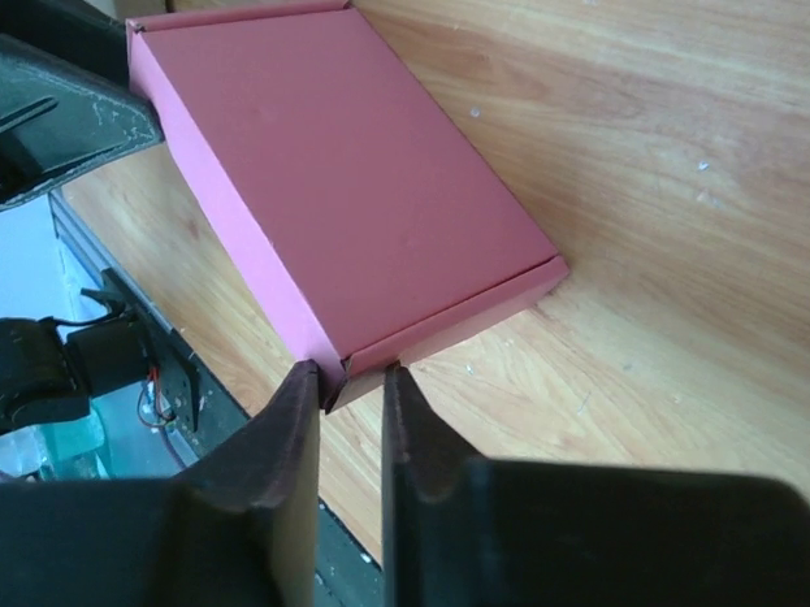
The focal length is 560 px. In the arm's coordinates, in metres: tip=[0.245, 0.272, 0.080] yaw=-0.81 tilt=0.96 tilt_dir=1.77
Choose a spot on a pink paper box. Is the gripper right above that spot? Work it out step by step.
Pink paper box: pixel (389, 247)
Spot straight below the gripper: (497, 304)
Gap right in the picture ≈ -0.001 m
Gap up in the picture ≈ 0.031 m
Picture right, in the arm's axes = (cos(yaw), sin(yaw)) = (cos(-0.81), sin(-0.81)) = (0.689, -0.724)
Picture up, in the arm's axes = (-sin(yaw), cos(yaw)) = (0.724, 0.689)
Move = gap right * picture right + gap up * picture up = -0.001 * (0.689, -0.724) + 0.031 * (0.724, 0.689) = (0.022, 0.022) m
New position = tip + move = (0.245, 0.272) + (0.022, 0.022) = (0.267, 0.294) m
Length of the move = sqrt(0.022^2 + 0.022^2) = 0.031 m
Lined up (within 0.02 m)? 0.031 >= 0.02, so no
